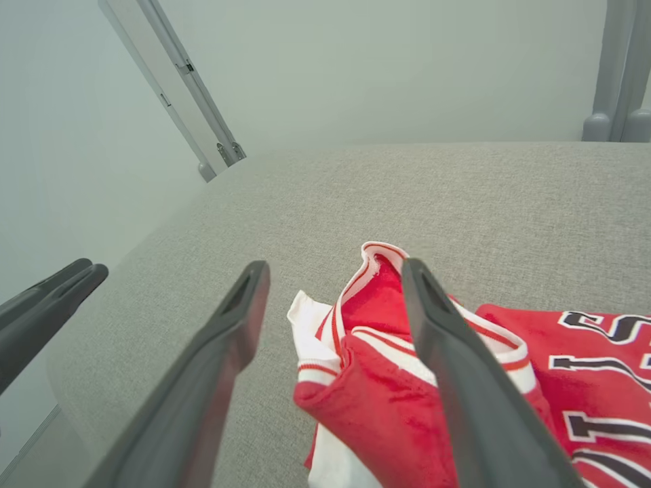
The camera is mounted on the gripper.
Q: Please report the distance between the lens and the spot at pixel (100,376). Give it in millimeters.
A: Its depth is about 339 mm.
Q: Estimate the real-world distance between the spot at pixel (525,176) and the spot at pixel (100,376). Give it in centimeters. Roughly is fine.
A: Somewhere around 48 cm.
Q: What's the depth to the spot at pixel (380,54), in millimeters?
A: 637 mm or so.
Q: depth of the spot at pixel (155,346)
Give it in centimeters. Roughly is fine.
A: Roughly 33 cm.
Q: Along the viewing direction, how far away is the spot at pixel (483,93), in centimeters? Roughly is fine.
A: It's about 61 cm away.
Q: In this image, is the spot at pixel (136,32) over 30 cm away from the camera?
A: yep
